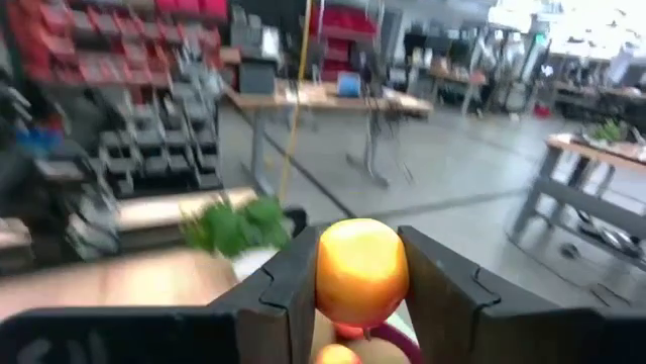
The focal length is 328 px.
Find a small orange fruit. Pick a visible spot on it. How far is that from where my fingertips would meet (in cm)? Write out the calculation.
Where the fingertips would meet: at (356, 239), depth ≈ 10.9 cm
Small orange fruit: at (360, 268), depth ≈ 8.5 cm
Ahead = object depth - fingertip depth = 8.5 - 10.9 = -2.4 cm
Right of the fingertips ≈ -0.1 cm
Down from the fingertips ≈ 0.3 cm
Total distance = √(ahead² + right² + down²) = √((-2.4)² + (-0.1)² + 0.3²) = 2.4 cm
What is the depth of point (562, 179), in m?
2.467
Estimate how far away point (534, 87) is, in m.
5.985
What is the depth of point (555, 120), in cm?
601.1
